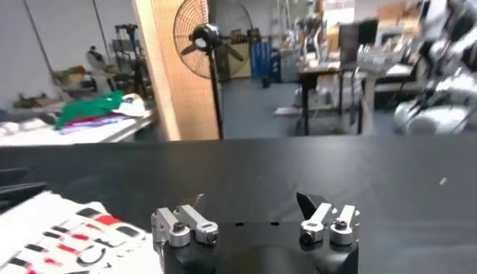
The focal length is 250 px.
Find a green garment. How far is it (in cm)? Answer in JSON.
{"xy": [83, 109], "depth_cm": 102.8}
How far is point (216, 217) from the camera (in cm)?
37.5
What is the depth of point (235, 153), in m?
0.59
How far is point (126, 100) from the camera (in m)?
1.10
